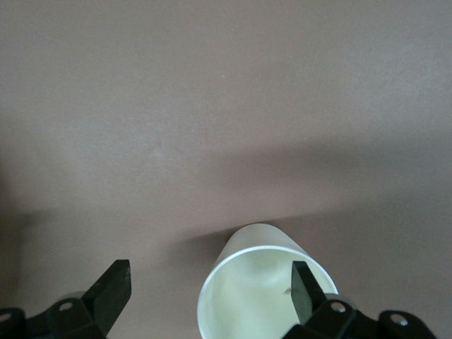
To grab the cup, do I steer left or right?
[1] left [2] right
[2] right
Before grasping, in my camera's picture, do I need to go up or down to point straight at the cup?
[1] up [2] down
[2] down
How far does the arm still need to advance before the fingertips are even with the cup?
3.1 cm
